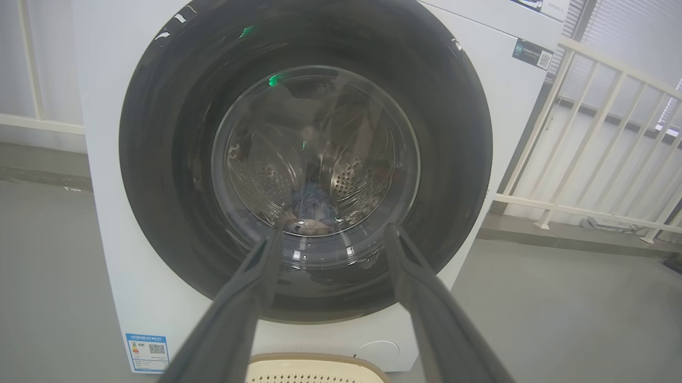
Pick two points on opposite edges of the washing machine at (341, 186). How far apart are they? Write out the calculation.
Real size ≈ 59.0 cm
Edges: (93, 186), (497, 186)
Size in pixels = 497 - 93 = 404 px
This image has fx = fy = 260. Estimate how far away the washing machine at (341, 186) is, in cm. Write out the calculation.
Depth = focal length · real size / size in pixels = 260 · 59.0 / 404 = 38.0 cm
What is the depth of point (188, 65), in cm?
26.9
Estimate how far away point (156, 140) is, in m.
0.292
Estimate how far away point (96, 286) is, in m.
0.645
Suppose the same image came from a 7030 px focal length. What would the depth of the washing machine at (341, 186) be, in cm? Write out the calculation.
Depth = focal length · real size / size in pixels = 7030 · 59.0 / 404 = 1026.7 cm
